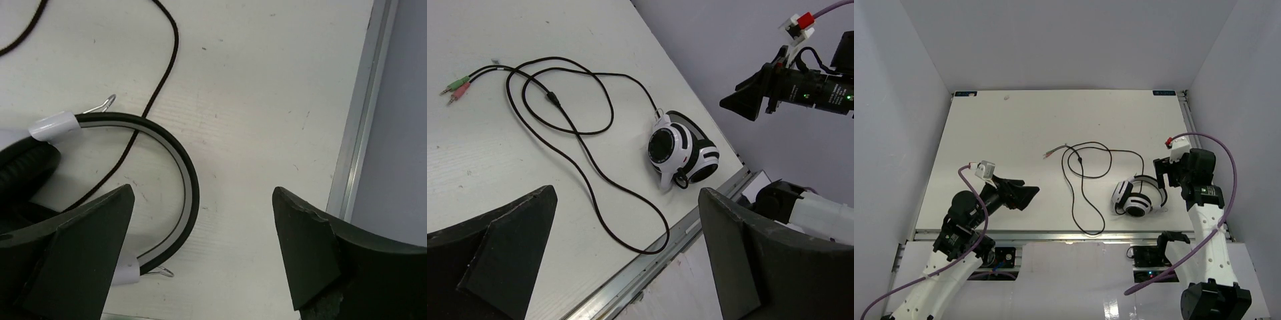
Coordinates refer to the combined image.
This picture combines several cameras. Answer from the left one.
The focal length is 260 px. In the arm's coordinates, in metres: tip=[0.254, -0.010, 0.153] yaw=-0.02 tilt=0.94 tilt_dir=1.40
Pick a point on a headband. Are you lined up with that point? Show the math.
Headband: at (180, 166)
Where the gripper would land if lowered straight down: (183, 183)
Offset right in the picture ≈ -0.003 m
Offset up in the picture ≈ 0.018 m
Picture right, in the arm's axes = (cos(yaw), sin(yaw)) = (cos(-0.02), sin(-0.02)) = (1.000, -0.020)
Picture up, in the arm's axes = (-sin(yaw), cos(yaw)) = (0.020, 1.000)
Move = offset right · picture right + offset up · picture up = -0.003 · (1.000, -0.020) + 0.018 · (0.020, 1.000) = (-0.003, 0.018) m
Target = tip + move = (0.254, -0.010) + (-0.003, 0.018) = (0.251, 0.008) m
Length of the move = √((-0.003)² + 0.018²) = 0.018 m
Lined up (within 0.02 m)? 0.018 < 0.02, so yes
